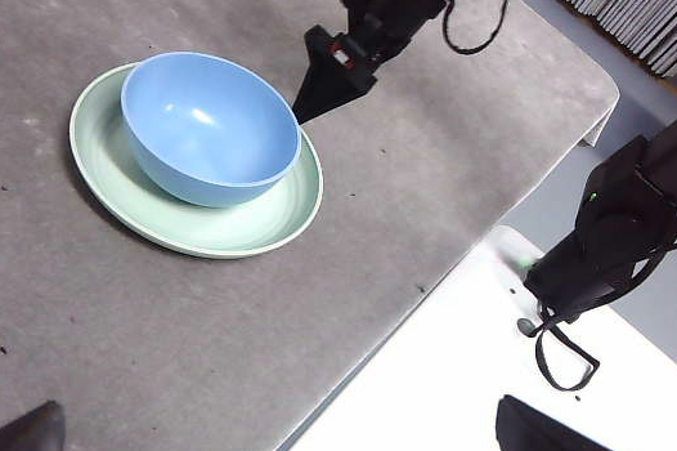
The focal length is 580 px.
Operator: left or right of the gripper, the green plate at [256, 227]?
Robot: Left for the green plate.
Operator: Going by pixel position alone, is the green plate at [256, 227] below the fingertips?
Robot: No.
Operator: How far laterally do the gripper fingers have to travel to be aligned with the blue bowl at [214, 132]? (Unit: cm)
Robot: Close to 5.9 centimetres left.
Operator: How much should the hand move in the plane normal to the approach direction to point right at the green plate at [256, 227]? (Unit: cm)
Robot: Move 2.2 centimetres left and 5.6 centimetres down.
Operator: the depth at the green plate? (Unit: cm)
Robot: Estimated at 46.0 centimetres.
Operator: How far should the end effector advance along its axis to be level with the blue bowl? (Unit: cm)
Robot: Looks like 39.6 centimetres.
